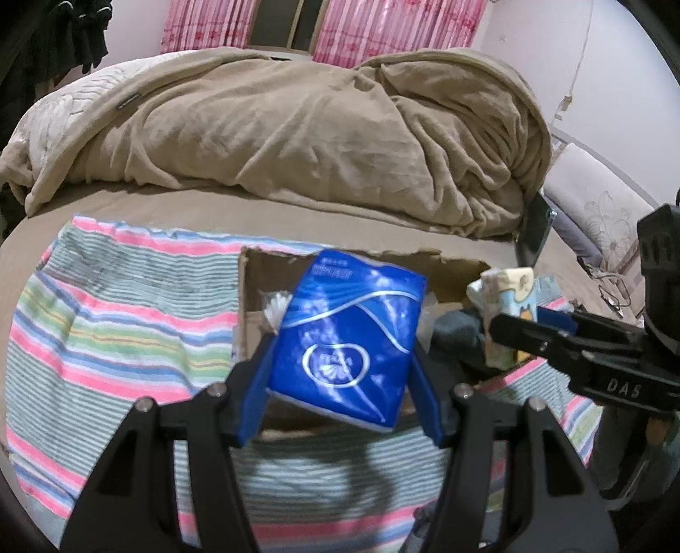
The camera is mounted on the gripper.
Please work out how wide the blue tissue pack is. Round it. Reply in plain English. Best guess: 6 cm.
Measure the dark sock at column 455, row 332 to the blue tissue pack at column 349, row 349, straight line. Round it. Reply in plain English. Roughly 14 cm in a straight line.
